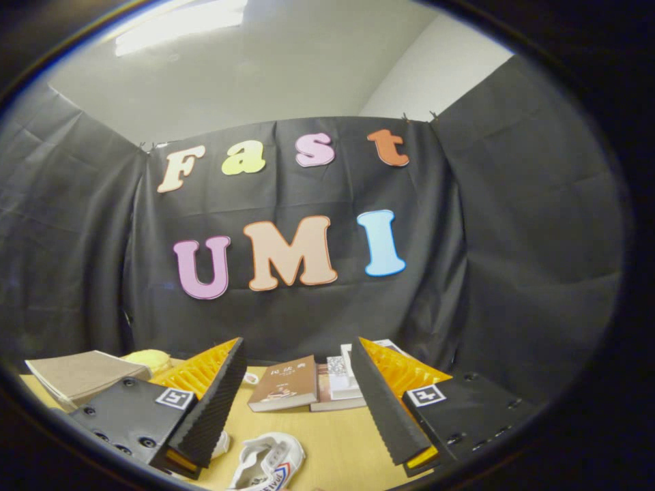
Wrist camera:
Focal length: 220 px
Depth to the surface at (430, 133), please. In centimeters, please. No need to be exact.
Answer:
The surface at (430, 133) sits about 118 cm away.
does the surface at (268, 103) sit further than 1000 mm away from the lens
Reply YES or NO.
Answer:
YES.
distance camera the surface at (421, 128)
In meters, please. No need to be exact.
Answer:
Roughly 1.20 m.
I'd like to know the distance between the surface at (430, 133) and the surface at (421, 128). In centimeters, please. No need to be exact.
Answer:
Approximately 7 cm.
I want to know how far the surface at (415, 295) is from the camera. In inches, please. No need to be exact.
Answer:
Its depth is about 35 in.
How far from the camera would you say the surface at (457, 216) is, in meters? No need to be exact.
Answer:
Looks like 1.00 m.
